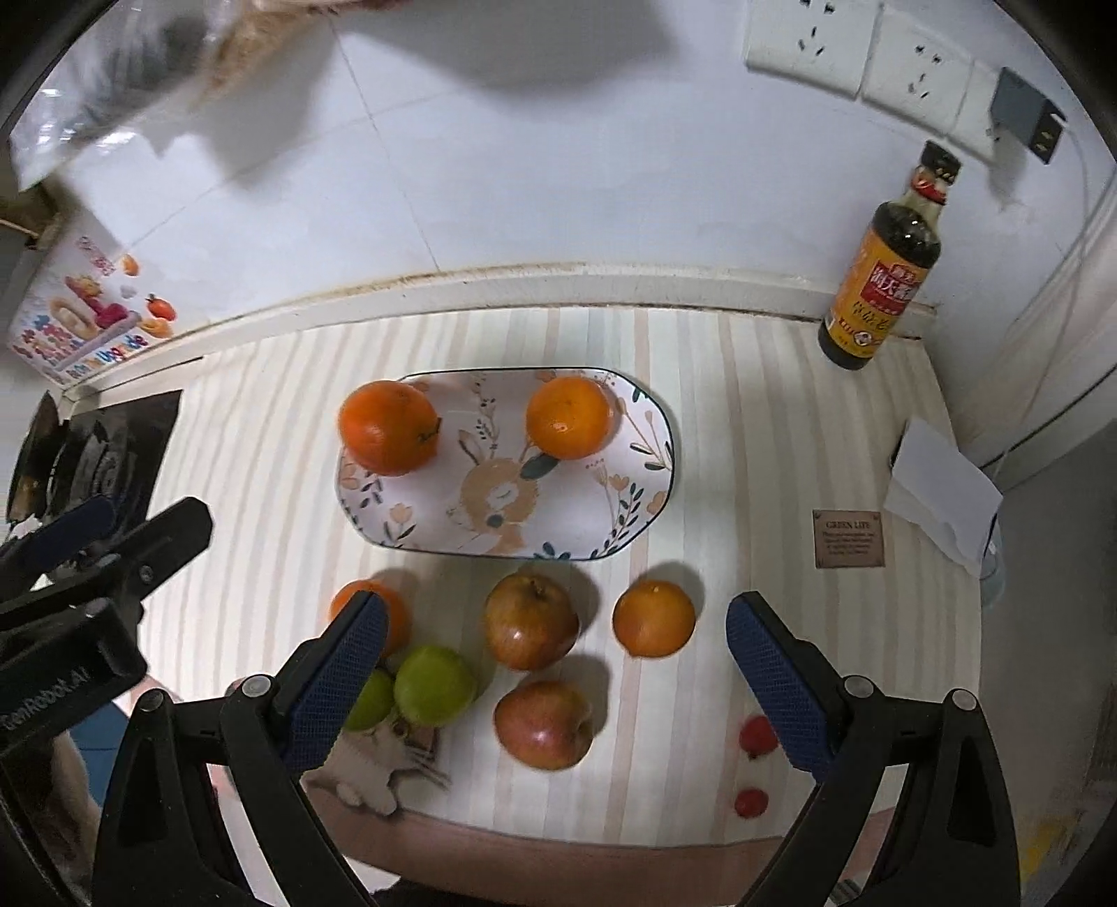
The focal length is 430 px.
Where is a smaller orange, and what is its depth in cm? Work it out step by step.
Pixel: (568, 417)
Edge pixels: (526, 417), (618, 417)
Size in the image = 618 - 526 = 92 px
True size ≈ 6.6 cm
Distance = focal length × true size / size in the image = 430 × 6.6 / 92 = 30.8 cm
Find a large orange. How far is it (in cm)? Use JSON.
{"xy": [389, 437], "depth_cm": 29.1}
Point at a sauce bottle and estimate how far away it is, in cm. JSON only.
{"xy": [880, 279], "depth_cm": 24.2}
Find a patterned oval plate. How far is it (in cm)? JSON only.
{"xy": [502, 510], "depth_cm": 32.8}
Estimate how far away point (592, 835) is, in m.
0.236
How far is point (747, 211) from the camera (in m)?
0.281
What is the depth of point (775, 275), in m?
0.341
